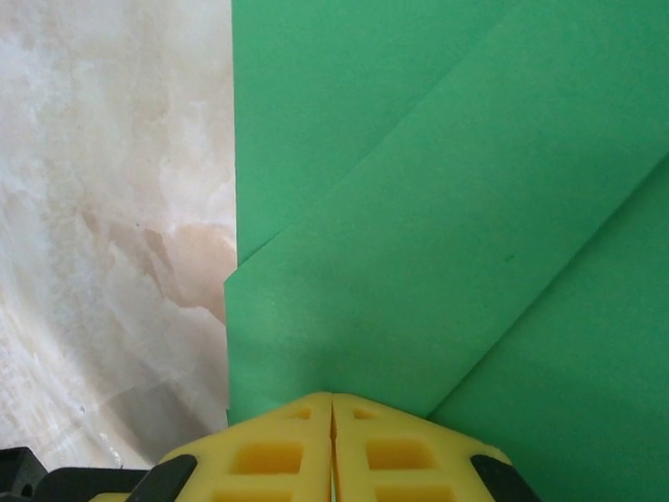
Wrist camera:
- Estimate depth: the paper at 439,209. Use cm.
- Roughly 6.8 cm from the viewpoint.
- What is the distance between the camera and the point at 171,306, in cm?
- Approximately 12.1 cm.
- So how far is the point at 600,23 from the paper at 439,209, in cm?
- Straight line: 3.1 cm.
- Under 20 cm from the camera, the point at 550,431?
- Yes
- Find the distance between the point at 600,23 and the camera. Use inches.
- Maybe 2.0 in.
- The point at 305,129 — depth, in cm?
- It's 7.8 cm away.
